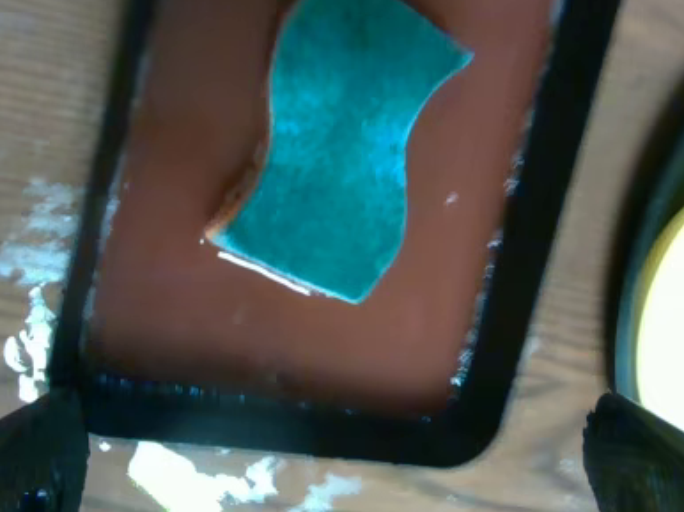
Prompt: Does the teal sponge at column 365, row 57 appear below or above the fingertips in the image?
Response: above

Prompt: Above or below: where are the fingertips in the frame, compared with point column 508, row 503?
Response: above

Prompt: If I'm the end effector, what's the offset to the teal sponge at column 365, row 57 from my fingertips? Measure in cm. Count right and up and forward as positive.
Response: +1.1, +3.0, +15.7

